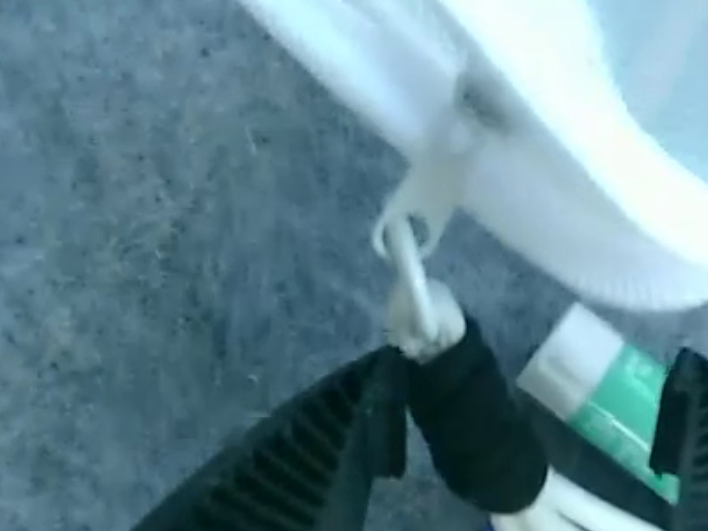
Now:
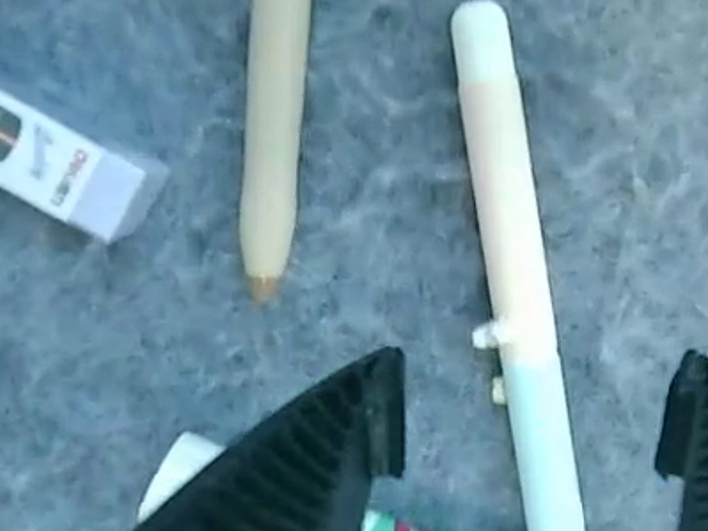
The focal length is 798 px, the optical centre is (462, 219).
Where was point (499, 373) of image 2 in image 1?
out of view
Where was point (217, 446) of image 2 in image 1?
[598, 331]
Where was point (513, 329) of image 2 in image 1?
out of view
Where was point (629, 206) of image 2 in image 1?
out of view
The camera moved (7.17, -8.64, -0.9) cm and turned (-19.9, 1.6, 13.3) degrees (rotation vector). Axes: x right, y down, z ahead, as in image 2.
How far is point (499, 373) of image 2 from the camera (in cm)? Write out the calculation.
Match in image 1: out of view, so can't triangulate
Estimated depth ≈ 17.1 cm
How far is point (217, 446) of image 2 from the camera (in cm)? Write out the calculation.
Match in image 1: (598, 331)
Lens distortion: small
With the camera's turn undone = (598, 331) rotated by (19.9, -1.6, -13.3) degrees = (567, 21)
Disparity in y = 21 - 446 = -425 px
Pixels from centre = 21 - 219 = -198 px
Depth = (focal length * move down - pixels from centre * move ahead) / disparity = (798 * (-8.64) - (-198) * (-0.9)) / (-425) = (-6894.72 - 178.2) / (-425) = -7072.92 / (-425) = 16.6 cm
